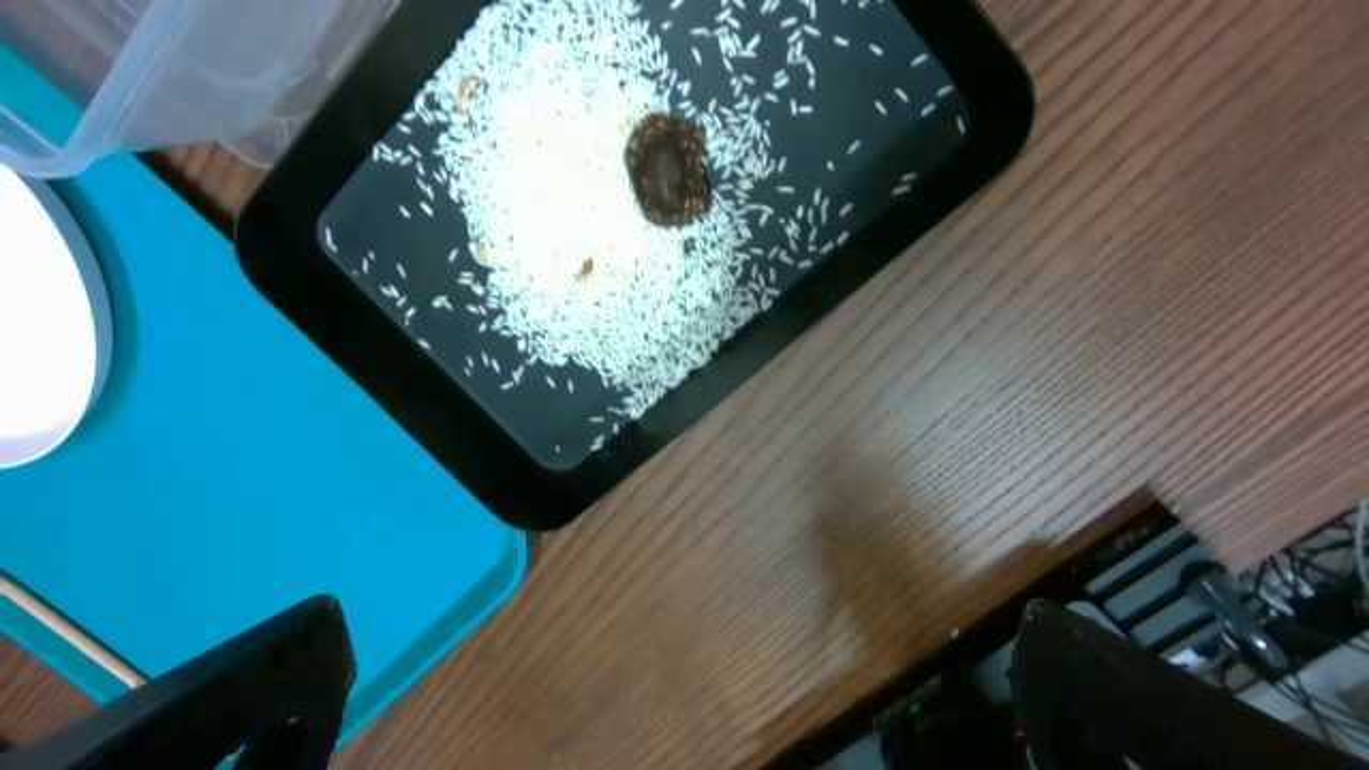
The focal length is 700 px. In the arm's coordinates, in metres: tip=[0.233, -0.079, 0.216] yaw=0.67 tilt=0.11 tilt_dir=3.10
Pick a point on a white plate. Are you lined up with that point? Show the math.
White plate: pixel (54, 300)
Spot straight below the gripper: (725, 285)
Gap right in the image ≈ -0.325 m
Gap up in the image ≈ -0.014 m
Image right, in the arm's axes = (cos(yaw), sin(yaw)) = (cos(0.67), sin(0.67)) = (0.784, 0.621)
Image up, in the arm's axes = (-sin(yaw), cos(yaw)) = (-0.621, 0.784)
Move = gap right * image right + gap up * image up = -0.325 * (0.784, 0.621) + (-0.014) * (-0.621, 0.784) = (-0.246, -0.213) m
Target = tip + move = (0.233, -0.079) + (-0.246, -0.213) = (-0.013, -0.292) m
Distance to move = sqrt((-0.246)^2 + (-0.213)^2) = 0.325 m
Lined up (within 0.02 m)? 0.325 >= 0.02, so no
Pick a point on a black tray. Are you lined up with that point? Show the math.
Black tray: pixel (535, 441)
Spot straight below the gripper: (725, 285)
Gap right in the image ≈ -0.091 m
Gap up in the image ≈ -0.081 m
Image right, in the arm's axes = (cos(yaw), sin(yaw)) = (cos(0.67), sin(0.67)) = (0.784, 0.621)
Image up, in the arm's axes = (-sin(yaw), cos(yaw)) = (-0.621, 0.784)
Move = gap right * image right + gap up * image up = -0.091 * (0.784, 0.621) + (-0.081) * (-0.621, 0.784) = (-0.021, -0.120) m
Target = tip + move = (0.233, -0.079) + (-0.021, -0.120) = (0.212, -0.199) m
Distance to move = sqrt((-0.021)^2 + (-0.120)^2) = 0.122 m
Lined up (within 0.02 m)? 0.122 >= 0.02, so no
